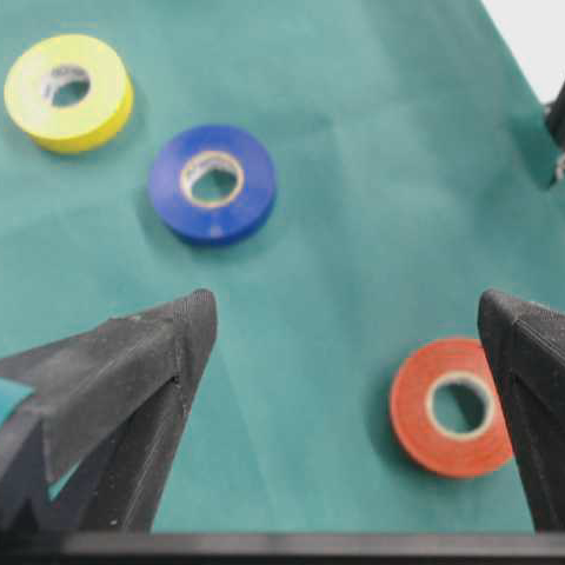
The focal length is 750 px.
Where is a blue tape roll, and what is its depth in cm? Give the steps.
Location: (203, 150)
Edge pixels: (148, 184), (274, 184)
Size in the image = 274 − 148 = 126 px
Real size ≈ 7.6 cm
Depth = focal length × real size ÷ size in the image = 750 × 7.6 ÷ 126 = 45.2 cm
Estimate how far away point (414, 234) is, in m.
0.459
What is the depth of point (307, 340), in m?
0.436
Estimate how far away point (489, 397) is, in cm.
40.6
